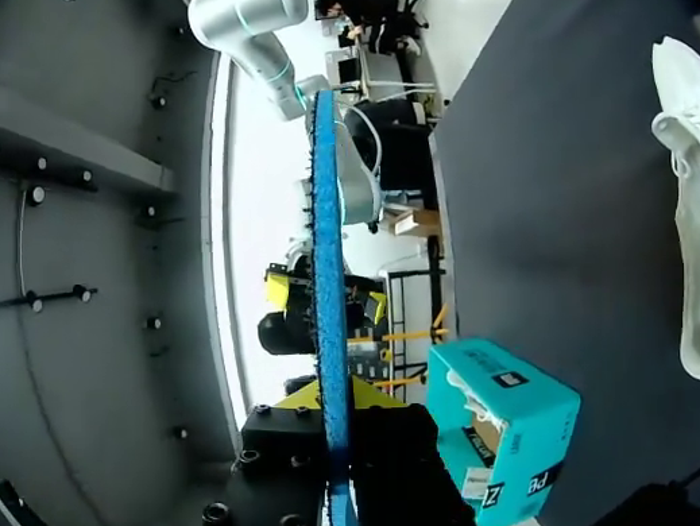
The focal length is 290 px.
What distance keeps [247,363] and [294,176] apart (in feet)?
7.843

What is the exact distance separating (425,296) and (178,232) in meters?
2.996

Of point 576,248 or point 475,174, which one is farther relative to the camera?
point 475,174

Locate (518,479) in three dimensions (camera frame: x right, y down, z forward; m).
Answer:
(0.267, 0.332, 0.286)

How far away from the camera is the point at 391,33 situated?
7.899ft

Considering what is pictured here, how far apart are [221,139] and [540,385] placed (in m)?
3.478

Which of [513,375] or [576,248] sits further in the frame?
[513,375]

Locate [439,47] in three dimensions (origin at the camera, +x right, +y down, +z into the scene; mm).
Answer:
(900, -2132, 2127)

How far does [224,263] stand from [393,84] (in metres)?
2.763

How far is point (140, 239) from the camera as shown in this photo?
2.523 m

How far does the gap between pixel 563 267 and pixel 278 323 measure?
2110mm

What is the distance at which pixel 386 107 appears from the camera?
2.133 meters

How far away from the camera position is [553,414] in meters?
0.290

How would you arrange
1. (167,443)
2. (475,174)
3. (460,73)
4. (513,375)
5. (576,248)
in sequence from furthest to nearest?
(167,443)
(460,73)
(475,174)
(513,375)
(576,248)

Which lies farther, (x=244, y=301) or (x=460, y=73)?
(x=244, y=301)

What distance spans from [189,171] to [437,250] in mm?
3026

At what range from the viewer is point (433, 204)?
250.4cm

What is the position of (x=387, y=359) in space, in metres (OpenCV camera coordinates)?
(0.384, 0.966, 2.735)

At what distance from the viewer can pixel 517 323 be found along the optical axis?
0.519 meters

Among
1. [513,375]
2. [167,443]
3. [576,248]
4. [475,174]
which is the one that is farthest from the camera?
[167,443]

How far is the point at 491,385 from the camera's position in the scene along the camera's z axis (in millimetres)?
412

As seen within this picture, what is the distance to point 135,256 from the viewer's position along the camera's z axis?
2.418m

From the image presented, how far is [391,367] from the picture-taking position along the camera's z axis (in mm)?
2722
